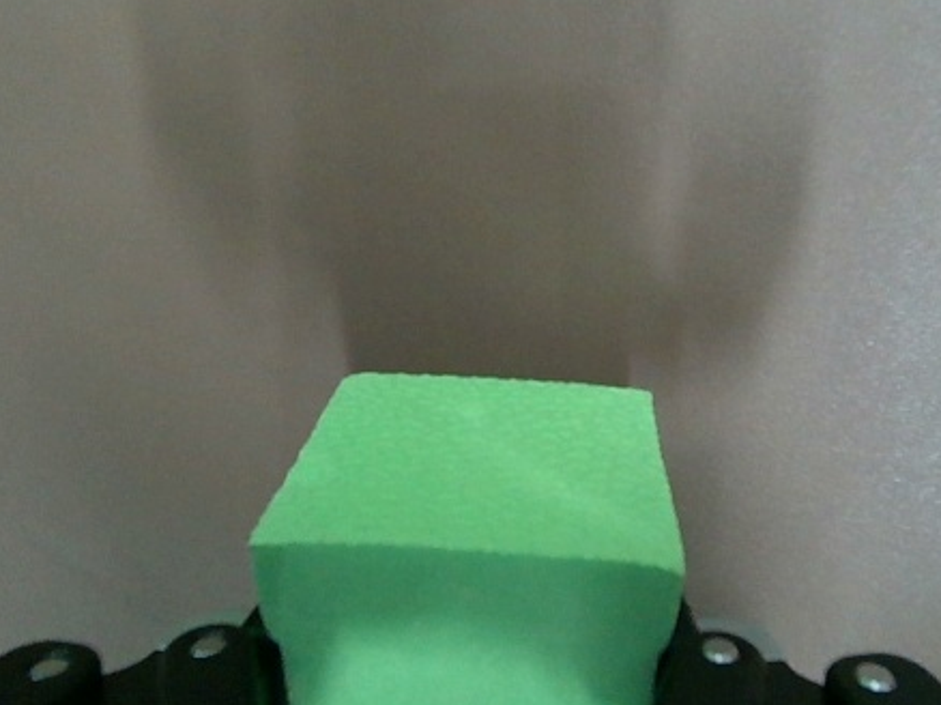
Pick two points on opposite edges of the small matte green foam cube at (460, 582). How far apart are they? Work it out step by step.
Physical size ≈ 5.8 cm
Edge pixels: (258, 582), (682, 582)
Size in pixels = 682 - 258 = 424 px
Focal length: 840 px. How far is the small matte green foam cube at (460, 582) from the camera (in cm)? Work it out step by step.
Depth = focal length * physical size / size in pixels = 840 * 5.8 / 424 = 11.5 cm
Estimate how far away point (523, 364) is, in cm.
19.2
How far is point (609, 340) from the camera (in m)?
0.186
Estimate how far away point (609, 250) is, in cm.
18.0
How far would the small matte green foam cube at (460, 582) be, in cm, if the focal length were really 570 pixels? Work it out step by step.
Depth = focal length * physical size / size in pixels = 570 * 5.8 / 424 = 7.8 cm
